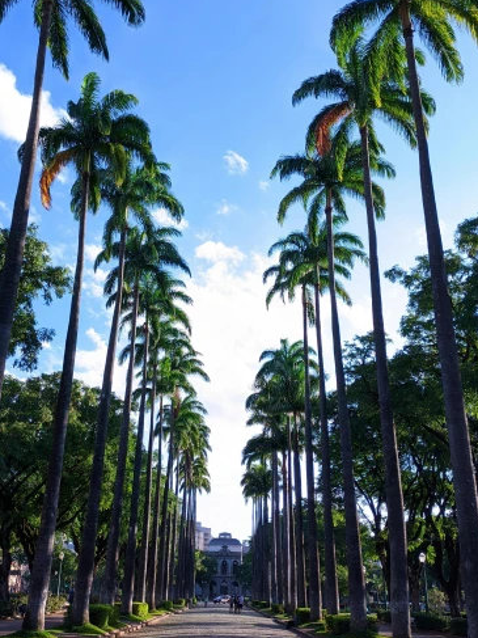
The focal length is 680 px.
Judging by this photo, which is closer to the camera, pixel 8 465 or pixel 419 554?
pixel 8 465

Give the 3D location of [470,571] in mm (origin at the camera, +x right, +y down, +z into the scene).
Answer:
(4445, 4823, 13515)

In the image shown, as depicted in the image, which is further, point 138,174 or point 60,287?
point 138,174

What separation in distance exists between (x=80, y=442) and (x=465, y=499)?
77.8 feet

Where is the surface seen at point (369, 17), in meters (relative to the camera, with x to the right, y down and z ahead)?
(3.63, -8.35, 18.28)

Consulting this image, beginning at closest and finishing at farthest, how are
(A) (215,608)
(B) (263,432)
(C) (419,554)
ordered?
(C) (419,554), (B) (263,432), (A) (215,608)

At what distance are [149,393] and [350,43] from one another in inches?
1232

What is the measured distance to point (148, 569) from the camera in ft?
170

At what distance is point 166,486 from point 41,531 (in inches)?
1348

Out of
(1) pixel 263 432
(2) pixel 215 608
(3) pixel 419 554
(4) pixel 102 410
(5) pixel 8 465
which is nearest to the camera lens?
(4) pixel 102 410

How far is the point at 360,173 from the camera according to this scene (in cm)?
2698

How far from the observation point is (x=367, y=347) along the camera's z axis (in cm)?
3217

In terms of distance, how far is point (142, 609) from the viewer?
1462 inches

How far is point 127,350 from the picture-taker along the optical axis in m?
38.5

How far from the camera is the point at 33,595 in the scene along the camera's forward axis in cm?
1977

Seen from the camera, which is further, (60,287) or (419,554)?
(419,554)

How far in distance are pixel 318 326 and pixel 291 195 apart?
6.89 metres

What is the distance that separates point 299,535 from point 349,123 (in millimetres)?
28258

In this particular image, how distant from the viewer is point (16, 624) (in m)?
30.4

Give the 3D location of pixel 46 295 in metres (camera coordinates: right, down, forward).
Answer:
(-6.42, -0.80, 22.48)

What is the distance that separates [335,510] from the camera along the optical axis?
57.1m

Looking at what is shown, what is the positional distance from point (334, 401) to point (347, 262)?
675cm

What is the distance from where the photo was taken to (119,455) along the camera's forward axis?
29436 millimetres
